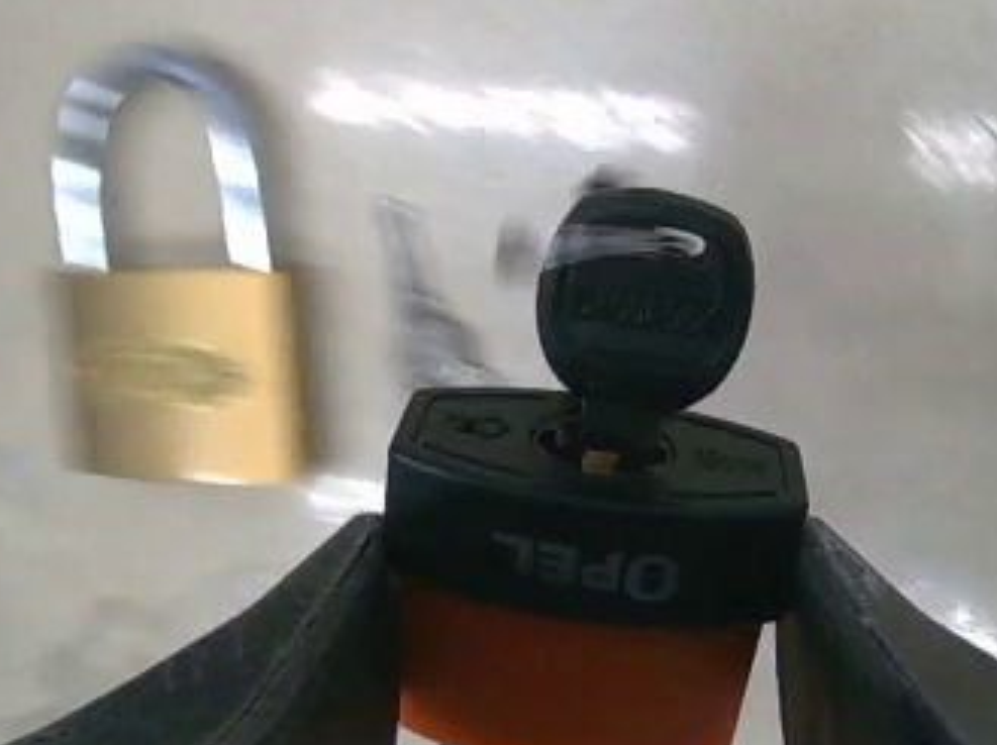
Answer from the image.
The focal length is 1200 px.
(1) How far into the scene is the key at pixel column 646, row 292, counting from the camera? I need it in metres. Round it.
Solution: Roughly 0.13 metres.
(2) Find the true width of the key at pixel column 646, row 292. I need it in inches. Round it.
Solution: My estimate is 1 inch.
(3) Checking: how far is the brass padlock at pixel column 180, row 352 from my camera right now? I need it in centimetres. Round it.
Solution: 28 centimetres or so.
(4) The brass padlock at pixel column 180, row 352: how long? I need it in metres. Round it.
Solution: I'd say 0.10 metres.
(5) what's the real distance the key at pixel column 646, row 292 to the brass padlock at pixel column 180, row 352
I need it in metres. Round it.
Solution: My estimate is 0.18 metres.
